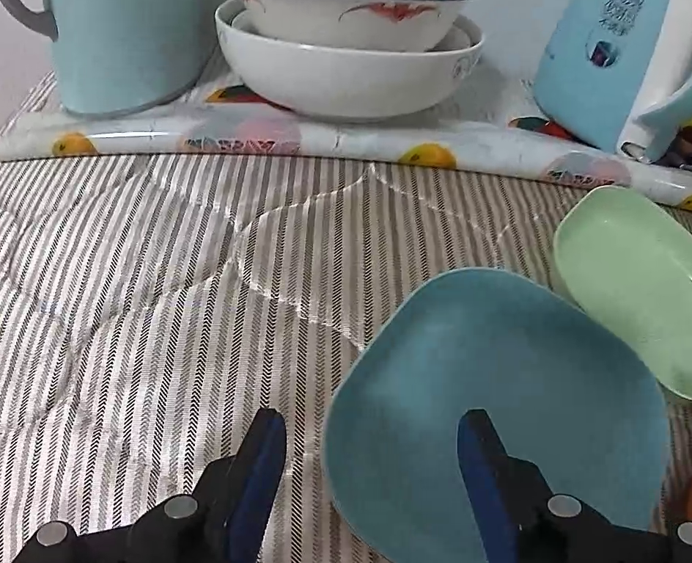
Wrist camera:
What is the depth value of point (363,453) in cm? Leave out the unit.
16.1

how far apart the blue kettle at (636,46) and the fruit-print mat at (306,142)
Measure in cm. Leave out the unit.
25.9

Say the depth of the green square plate at (651,288). Measure in cm. Leave out the unit.
25.5

What distance is the blue kettle at (636,46) from the camera at in cm? Leave out the unit.
25.4

